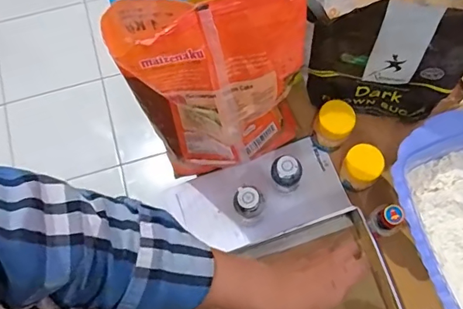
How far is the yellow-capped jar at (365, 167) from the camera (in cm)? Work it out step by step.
Edges: (362, 143), (362, 190)
Physical size ≈ 5.7 cm
Apparent size = 190 − 143 = 47 px
Focal length ≈ 450 px
Distance = focal length × physical size / apparent size = 450 × 5.7 / 47 = 54.6 cm
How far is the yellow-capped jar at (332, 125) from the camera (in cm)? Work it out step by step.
Edges: (349, 104), (317, 144)
Physical size ≈ 6.2 cm
Apparent size = √((349 − 317)² + (144 − 104)²) = 51 px
Distance = focal length × physical size / apparent size = 450 × 6.2 / 51 = 54.7 cm
